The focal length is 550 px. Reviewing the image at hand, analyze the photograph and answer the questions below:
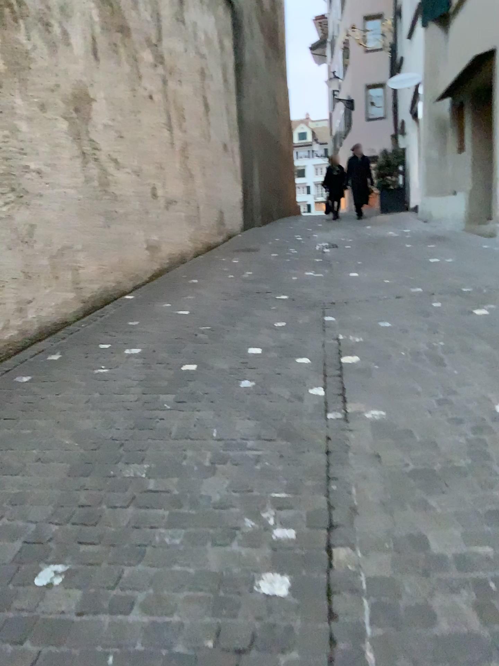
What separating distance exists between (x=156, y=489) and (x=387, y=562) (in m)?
0.93

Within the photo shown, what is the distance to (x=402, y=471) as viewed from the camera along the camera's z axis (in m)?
2.20

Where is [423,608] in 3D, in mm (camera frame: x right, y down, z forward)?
(481, 777, 1511)

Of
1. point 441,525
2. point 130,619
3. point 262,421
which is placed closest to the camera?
point 130,619

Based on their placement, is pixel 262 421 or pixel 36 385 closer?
pixel 262 421

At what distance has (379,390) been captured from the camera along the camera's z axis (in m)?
3.01

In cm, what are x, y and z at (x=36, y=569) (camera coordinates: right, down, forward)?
(-67, 78, 175)

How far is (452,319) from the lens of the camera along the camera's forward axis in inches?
161

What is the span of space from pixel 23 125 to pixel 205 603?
3.77m

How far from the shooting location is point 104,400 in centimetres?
306

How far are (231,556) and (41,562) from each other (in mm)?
617

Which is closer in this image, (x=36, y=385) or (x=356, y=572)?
(x=356, y=572)

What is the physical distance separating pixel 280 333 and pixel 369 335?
651 millimetres

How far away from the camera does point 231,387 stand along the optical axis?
317 centimetres

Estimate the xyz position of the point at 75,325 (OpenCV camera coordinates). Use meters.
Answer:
(-1.47, 0.00, 4.68)

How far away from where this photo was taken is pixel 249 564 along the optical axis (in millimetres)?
1728

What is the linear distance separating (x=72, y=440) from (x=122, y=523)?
30.5 inches

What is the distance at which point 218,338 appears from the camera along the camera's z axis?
4.08m

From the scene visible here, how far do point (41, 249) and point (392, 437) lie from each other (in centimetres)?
310

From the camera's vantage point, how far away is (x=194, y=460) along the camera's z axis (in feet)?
7.82

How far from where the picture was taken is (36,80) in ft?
14.2

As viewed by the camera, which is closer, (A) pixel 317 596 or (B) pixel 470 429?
(A) pixel 317 596

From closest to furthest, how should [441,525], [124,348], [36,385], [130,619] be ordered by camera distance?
[130,619]
[441,525]
[36,385]
[124,348]
